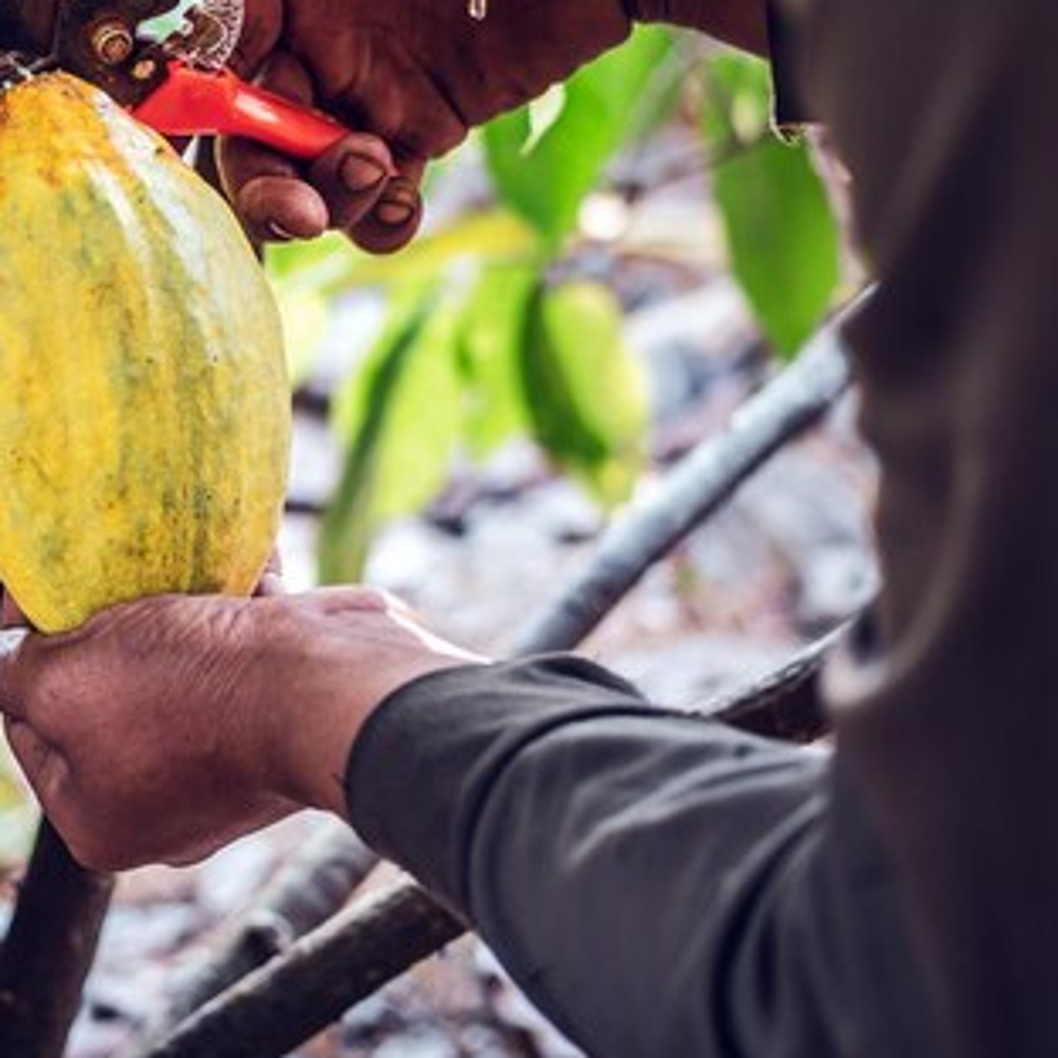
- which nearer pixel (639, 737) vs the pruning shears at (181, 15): Pixel (639, 737).
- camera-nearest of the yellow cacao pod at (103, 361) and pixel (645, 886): Pixel (645, 886).
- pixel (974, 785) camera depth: 99.4 cm.
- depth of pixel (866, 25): 98.5 cm.
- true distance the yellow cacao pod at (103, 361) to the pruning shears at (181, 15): 20.5 cm.
